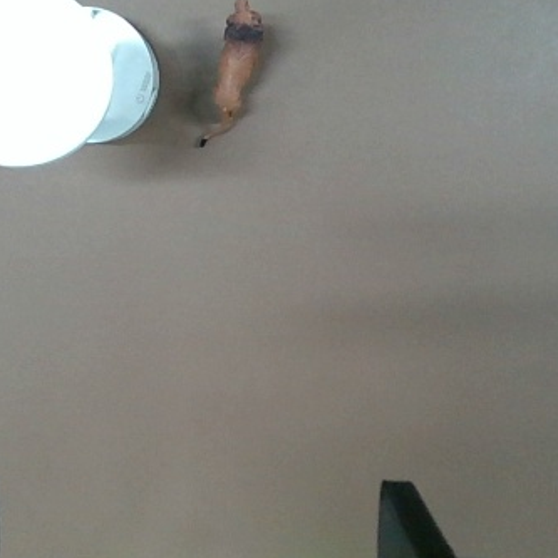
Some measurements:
How far left or right of the fingertips is the white round lid-like disc at (14, 59) (cm)? Answer: left 12.0
Quick one: depth of the white round lid-like disc at (14, 59) (cm)? Number only. Answer: 39.0
